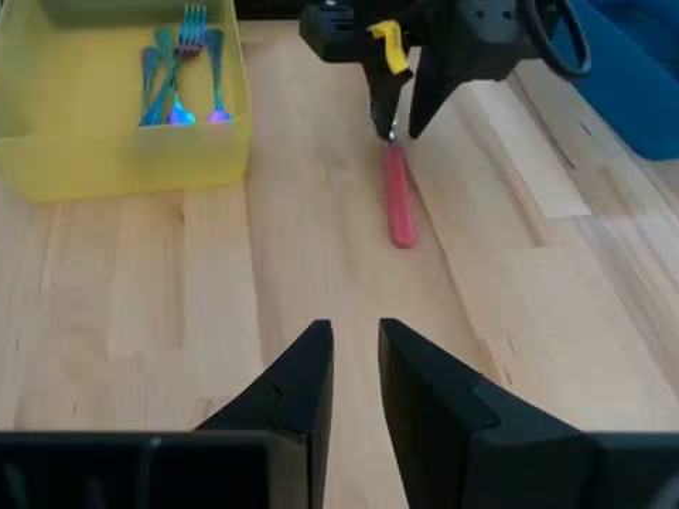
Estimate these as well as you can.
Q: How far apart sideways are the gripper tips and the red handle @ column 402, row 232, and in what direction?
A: 52 mm to the right.
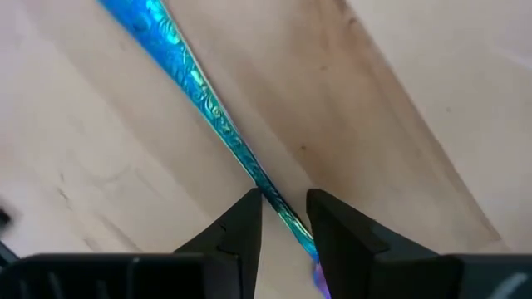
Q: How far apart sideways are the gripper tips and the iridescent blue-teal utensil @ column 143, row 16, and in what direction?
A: 49 mm to the left.
